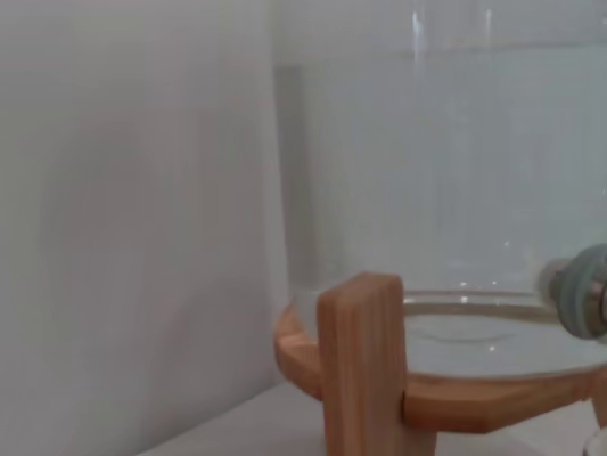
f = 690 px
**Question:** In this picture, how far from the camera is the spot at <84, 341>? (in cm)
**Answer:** 37.8

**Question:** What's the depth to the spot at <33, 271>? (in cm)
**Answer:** 34.9

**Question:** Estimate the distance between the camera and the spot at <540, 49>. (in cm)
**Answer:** 22.8

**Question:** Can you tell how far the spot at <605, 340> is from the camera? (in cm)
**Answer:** 23.2

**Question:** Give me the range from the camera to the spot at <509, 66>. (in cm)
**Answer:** 23.0

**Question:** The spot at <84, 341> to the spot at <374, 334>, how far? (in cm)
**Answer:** 21.8

